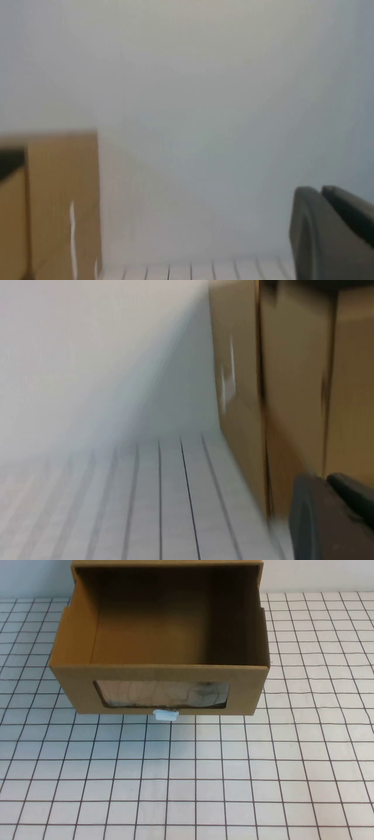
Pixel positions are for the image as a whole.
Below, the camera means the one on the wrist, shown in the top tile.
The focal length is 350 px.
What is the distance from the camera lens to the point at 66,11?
0.73 metres

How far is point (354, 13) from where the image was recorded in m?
0.71

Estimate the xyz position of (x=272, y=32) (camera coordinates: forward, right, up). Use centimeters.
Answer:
(72.5, 18.3, 22.7)

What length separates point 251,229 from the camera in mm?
777

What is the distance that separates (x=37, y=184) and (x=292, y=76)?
0.53m

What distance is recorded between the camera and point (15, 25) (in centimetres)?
73.3

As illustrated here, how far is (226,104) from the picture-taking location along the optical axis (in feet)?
2.45

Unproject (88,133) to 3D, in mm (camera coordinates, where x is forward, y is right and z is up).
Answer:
(751, -200, 23)

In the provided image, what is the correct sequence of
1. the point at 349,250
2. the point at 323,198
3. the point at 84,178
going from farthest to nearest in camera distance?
the point at 84,178, the point at 323,198, the point at 349,250

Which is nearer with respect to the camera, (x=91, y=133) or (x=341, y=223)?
(x=341, y=223)

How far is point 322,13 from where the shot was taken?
0.72 metres

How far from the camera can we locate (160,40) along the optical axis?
0.73 metres

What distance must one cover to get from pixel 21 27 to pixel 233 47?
439 millimetres

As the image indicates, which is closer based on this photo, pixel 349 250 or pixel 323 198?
pixel 349 250

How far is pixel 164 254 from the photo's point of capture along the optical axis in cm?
78.7

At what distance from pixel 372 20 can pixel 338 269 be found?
78.3 cm

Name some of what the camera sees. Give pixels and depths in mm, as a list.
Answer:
- box [59, 199]: 554 mm
- pale wall [205, 88]: 743 mm

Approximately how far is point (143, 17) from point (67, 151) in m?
0.32
